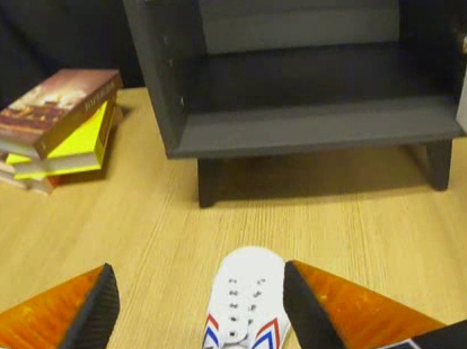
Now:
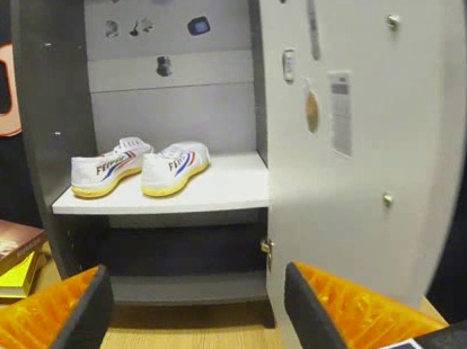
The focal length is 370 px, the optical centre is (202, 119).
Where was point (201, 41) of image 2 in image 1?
out of view
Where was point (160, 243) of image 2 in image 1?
[287, 70]
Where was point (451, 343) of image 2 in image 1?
on the gripper
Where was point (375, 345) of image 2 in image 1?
on the gripper
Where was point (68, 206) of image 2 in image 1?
out of view
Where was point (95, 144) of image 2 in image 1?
out of view
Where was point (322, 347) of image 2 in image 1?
on the gripper
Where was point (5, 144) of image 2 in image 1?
out of view
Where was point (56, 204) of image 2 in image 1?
out of view
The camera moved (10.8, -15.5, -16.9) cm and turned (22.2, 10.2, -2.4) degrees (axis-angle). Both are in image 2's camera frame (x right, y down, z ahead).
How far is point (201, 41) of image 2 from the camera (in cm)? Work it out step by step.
In image 1: out of view, so can't triangulate
Depth ≈ 73.6 cm
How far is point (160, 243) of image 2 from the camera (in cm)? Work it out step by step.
In image 1: (287, 70)
Lens distortion: too large to triangulate
Depth ≈ 68.2 cm
